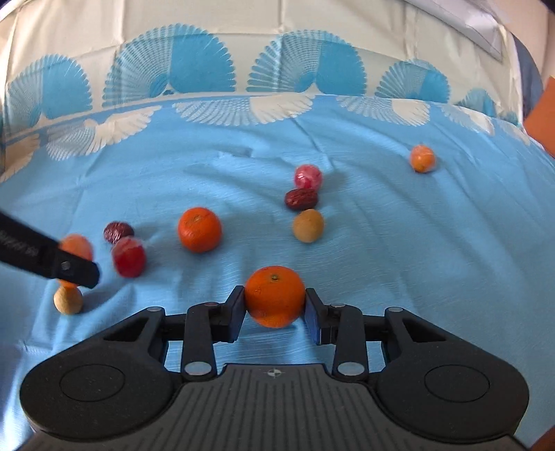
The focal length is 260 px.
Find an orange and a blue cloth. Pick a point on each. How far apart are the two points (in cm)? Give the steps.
Orange: at (274, 291), depth: about 12.6 cm
Blue cloth: at (455, 245), depth: about 21.7 cm
Gap in the image plane: about 18.3 cm
Depth gap = 21.7 - 12.6 = 9.1 cm
Distance = sqrt(gap in the image plane^2 + depth gap^2) = sqrt(18.3^2 + 9.1^2) = 20.4 cm
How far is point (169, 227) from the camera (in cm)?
22.4
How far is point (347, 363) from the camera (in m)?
0.060
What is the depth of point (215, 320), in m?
0.094
